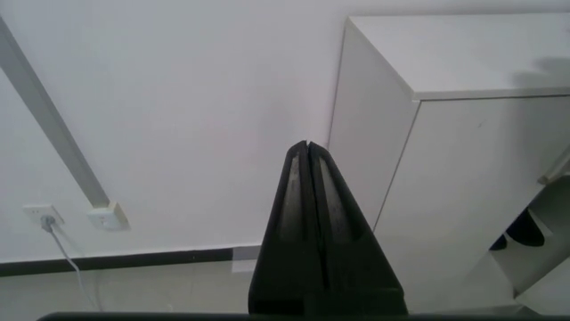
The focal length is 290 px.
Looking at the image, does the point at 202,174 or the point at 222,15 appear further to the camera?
the point at 202,174

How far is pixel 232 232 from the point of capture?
2.872 feet

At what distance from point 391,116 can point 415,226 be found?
19.7 centimetres

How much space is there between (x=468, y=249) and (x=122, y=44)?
716 millimetres

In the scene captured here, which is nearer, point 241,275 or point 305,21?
point 305,21

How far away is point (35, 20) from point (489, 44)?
2.212ft

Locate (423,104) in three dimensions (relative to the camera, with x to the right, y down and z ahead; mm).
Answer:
(141, -59, 295)

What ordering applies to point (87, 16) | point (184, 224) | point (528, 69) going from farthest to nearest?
point (184, 224)
point (87, 16)
point (528, 69)

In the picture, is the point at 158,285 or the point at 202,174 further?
the point at 158,285

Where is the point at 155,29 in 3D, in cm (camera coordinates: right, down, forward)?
(-21.3, -22.0, 48.3)

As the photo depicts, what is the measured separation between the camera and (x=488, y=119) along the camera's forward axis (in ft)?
1.040

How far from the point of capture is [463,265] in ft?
1.948

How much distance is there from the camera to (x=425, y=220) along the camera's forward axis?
17.41 inches

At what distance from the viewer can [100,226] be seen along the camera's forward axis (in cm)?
76.8

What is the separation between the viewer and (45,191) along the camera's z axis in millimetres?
697

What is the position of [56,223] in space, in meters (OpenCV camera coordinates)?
(-0.607, 0.161, 0.775)

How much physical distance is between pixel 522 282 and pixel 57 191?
3.870 ft

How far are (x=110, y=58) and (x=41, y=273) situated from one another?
81.5cm

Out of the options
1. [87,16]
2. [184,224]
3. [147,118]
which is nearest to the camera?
[87,16]

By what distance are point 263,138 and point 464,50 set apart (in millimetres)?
404

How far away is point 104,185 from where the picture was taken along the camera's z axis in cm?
69.8

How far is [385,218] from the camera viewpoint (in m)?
0.422

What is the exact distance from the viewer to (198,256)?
0.927 meters
